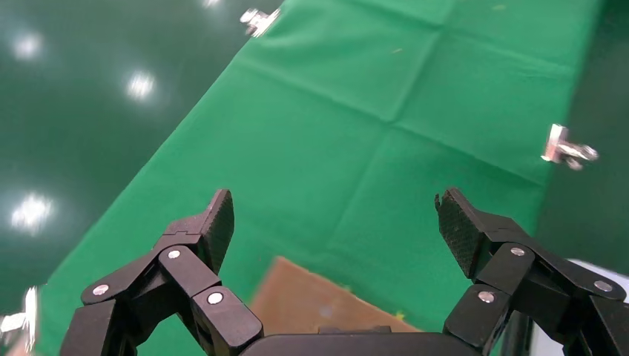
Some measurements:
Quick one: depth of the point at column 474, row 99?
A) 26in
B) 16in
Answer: B) 16in
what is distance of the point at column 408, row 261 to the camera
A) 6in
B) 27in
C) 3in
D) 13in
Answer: D) 13in
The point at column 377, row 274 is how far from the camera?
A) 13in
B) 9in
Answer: A) 13in
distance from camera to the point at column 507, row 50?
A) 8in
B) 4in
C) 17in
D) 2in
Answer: C) 17in
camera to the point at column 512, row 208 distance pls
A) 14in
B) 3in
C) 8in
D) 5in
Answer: A) 14in
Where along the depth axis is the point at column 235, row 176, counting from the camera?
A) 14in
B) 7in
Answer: A) 14in
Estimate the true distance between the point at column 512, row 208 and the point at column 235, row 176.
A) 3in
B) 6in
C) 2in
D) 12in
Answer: D) 12in
